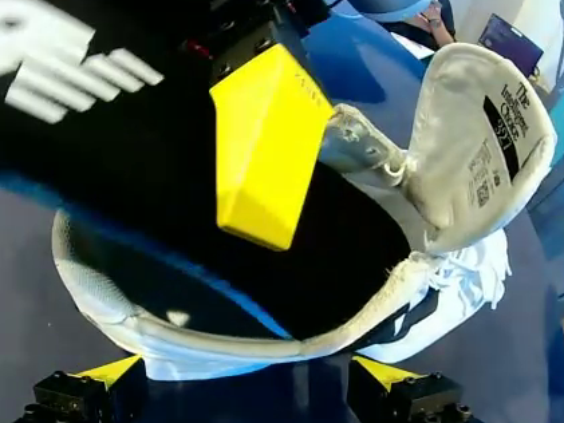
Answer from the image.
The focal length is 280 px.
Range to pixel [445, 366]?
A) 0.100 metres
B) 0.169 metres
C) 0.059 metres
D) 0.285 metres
B) 0.169 metres
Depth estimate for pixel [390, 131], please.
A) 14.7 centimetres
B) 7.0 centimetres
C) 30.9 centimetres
C) 30.9 centimetres
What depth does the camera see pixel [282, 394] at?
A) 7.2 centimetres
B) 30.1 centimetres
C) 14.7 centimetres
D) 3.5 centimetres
C) 14.7 centimetres
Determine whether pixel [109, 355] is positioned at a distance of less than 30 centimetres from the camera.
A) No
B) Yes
B) Yes
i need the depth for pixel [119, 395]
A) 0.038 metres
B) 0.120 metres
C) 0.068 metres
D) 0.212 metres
C) 0.068 metres
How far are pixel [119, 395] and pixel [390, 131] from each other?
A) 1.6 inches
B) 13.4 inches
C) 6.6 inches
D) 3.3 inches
B) 13.4 inches
